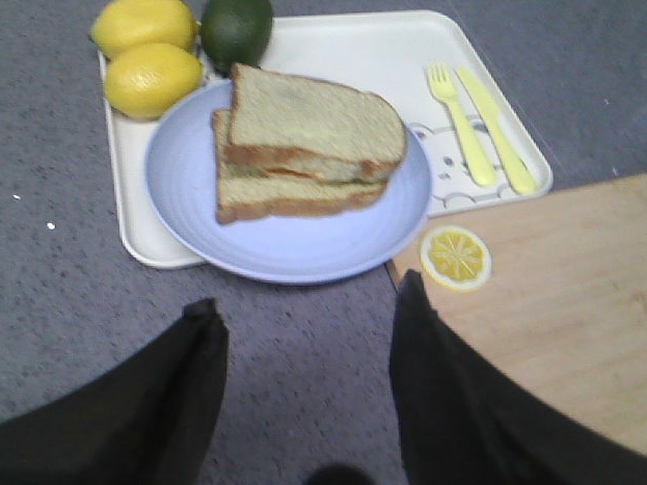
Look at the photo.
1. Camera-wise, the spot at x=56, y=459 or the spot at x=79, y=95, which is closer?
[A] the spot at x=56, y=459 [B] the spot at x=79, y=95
[A]
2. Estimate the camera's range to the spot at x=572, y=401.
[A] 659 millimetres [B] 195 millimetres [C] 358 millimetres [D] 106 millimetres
[C]
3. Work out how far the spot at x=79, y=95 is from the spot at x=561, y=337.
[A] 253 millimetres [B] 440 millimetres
[B]
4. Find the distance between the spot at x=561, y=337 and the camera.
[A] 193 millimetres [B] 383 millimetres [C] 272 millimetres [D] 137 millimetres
[B]
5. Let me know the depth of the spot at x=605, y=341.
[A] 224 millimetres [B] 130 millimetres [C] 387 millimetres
[C]
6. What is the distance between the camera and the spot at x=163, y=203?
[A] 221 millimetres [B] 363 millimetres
[B]
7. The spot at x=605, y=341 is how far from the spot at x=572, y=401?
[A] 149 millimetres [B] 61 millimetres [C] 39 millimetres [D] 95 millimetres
[B]
